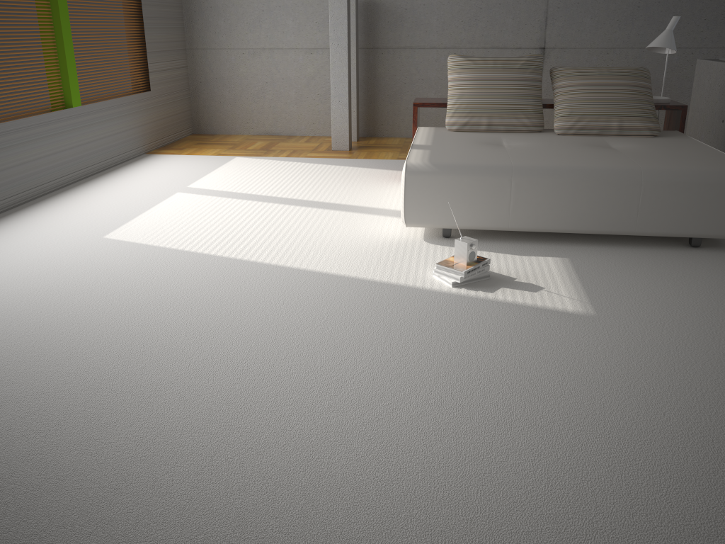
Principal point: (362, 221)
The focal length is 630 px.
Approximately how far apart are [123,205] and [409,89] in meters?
4.02

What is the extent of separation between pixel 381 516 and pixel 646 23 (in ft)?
22.9

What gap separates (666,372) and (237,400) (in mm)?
1720

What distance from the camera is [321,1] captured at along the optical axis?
7591 millimetres

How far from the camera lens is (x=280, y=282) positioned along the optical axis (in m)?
3.46

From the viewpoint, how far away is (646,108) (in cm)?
486

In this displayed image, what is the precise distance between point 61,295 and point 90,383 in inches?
39.2

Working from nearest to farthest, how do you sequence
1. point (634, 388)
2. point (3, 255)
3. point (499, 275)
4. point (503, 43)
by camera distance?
point (634, 388) → point (499, 275) → point (3, 255) → point (503, 43)

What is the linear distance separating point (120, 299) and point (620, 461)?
2.46 meters

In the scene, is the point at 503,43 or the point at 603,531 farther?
the point at 503,43

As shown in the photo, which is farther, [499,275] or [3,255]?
[3,255]

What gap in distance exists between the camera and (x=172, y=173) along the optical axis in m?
6.08

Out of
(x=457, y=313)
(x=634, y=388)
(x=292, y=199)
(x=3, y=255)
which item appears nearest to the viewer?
(x=634, y=388)

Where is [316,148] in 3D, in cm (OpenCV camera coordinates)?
(-53, -85, 727)

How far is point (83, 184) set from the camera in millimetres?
5663

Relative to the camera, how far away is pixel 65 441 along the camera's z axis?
7.02 ft

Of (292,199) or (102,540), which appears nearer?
(102,540)

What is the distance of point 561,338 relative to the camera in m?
2.83

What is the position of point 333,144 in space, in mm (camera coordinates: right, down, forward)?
(-326, -876, 7119)

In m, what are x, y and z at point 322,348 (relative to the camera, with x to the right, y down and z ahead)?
(-0.18, 0.56, 2.75)

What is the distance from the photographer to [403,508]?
1.83 meters

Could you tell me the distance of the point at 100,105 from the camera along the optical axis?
6086 mm

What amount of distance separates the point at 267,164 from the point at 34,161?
84.7 inches
